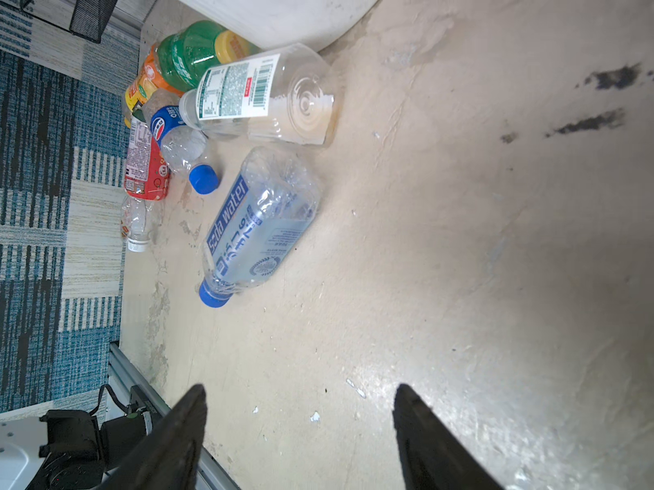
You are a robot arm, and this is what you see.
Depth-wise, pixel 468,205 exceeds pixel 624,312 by 4 centimetres.
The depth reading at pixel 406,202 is 18 centimetres.
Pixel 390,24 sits 19 centimetres from the camera.
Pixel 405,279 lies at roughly 18 centimetres from the camera.
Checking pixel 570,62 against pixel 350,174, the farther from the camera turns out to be pixel 350,174.
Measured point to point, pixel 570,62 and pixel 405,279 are 12 centimetres apart.
